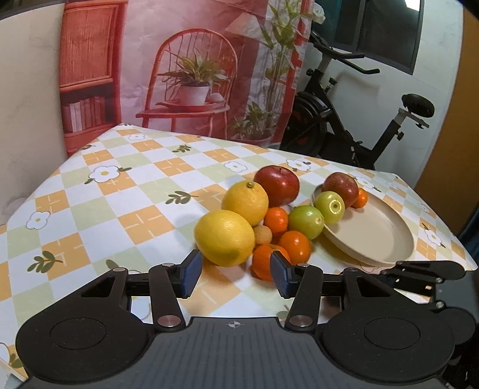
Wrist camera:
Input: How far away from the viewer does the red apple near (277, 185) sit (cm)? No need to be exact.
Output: 29 centimetres
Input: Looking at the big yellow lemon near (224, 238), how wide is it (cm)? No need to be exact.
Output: 6 centimetres
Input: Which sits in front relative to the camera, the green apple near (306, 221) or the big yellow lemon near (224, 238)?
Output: The big yellow lemon
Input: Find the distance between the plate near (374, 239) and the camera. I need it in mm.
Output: 301 millimetres
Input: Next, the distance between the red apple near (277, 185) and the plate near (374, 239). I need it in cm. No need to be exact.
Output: 18 centimetres
